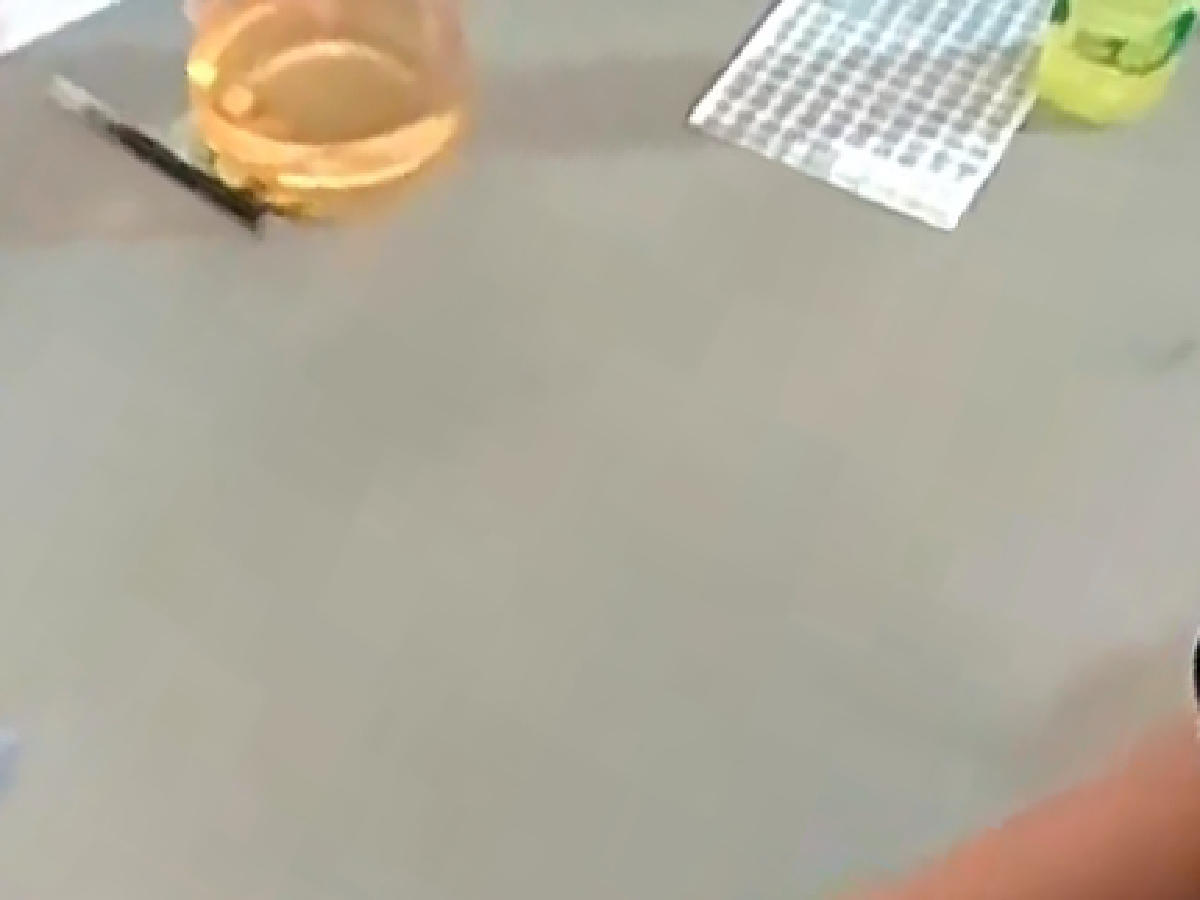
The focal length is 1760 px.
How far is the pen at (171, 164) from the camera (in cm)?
77.0
